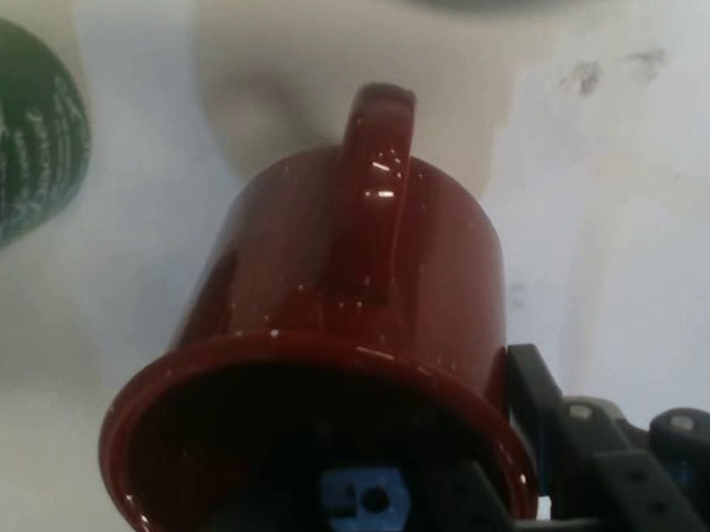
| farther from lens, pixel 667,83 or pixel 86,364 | pixel 86,364 |
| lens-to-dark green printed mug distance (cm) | 22.5 |
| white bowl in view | no |
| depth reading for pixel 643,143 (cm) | 26.8 |
